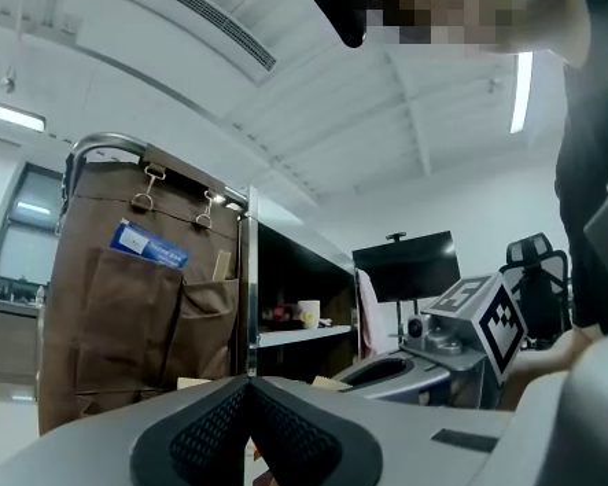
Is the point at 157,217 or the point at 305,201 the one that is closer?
the point at 157,217

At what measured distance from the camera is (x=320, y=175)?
365.9 centimetres

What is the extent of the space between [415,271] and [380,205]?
61.11 inches

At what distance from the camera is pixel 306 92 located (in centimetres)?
218.4

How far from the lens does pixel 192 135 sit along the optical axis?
2189 mm

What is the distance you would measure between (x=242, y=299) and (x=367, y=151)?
11.091 ft

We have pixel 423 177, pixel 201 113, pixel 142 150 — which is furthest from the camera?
pixel 423 177

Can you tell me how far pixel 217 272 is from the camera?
0.272 metres

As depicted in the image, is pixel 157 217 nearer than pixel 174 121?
Yes

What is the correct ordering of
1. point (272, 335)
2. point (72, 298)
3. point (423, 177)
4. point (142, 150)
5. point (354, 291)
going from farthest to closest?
point (423, 177), point (354, 291), point (272, 335), point (142, 150), point (72, 298)

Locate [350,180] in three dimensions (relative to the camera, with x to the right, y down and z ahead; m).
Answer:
(0.860, -1.133, 3.832)

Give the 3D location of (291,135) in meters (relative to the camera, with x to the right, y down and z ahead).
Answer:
(-0.123, -1.489, 2.773)

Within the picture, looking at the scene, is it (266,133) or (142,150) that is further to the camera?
(266,133)

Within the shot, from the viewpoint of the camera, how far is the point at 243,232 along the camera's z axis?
39.6 cm

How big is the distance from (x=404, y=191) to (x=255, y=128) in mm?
2692

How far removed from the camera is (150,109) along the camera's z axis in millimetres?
1672

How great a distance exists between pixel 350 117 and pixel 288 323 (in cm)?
277.3

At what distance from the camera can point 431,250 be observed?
2616 millimetres

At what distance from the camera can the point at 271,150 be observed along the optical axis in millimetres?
3006

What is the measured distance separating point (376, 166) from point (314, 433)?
3904 mm

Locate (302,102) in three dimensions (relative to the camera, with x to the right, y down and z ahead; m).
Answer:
(0.049, -1.670, 2.306)

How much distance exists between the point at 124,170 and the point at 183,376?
0.316 metres

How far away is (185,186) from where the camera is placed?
11.99 inches
